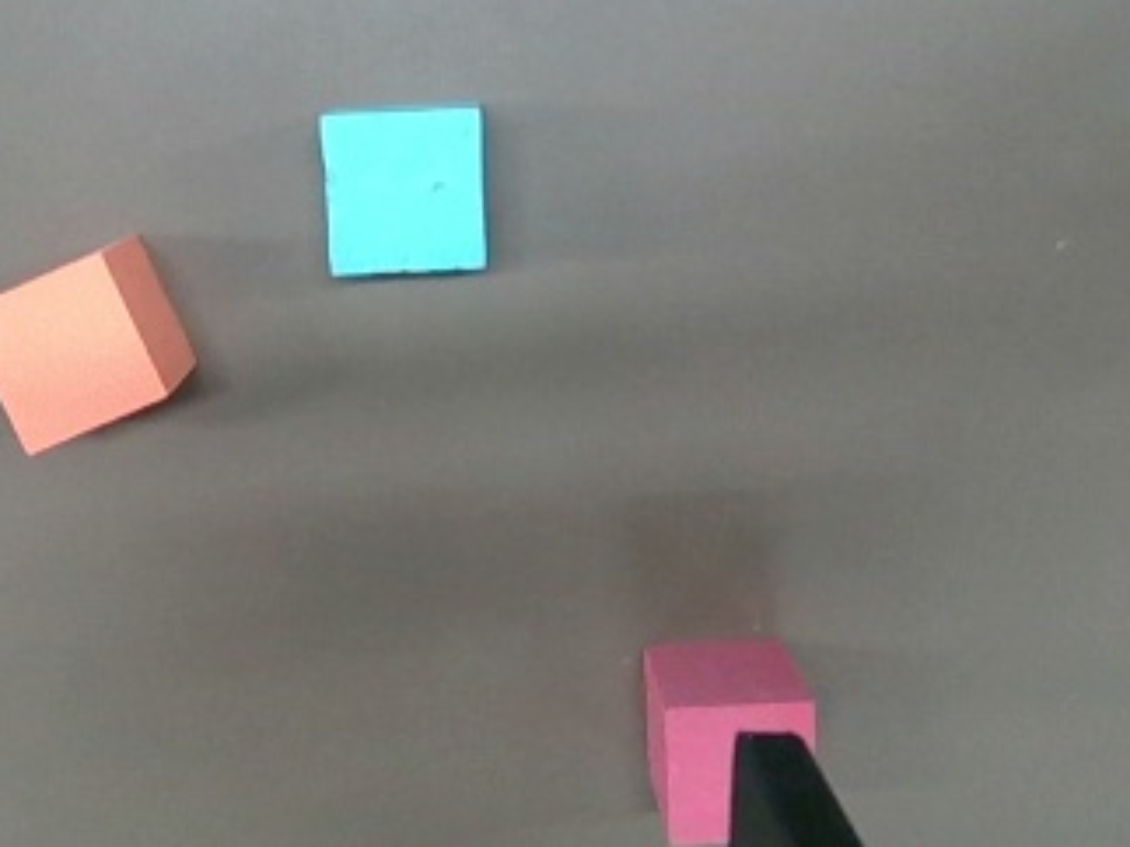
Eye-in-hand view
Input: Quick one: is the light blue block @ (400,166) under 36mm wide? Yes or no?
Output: No.
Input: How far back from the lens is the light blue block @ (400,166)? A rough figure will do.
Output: 493mm or so.
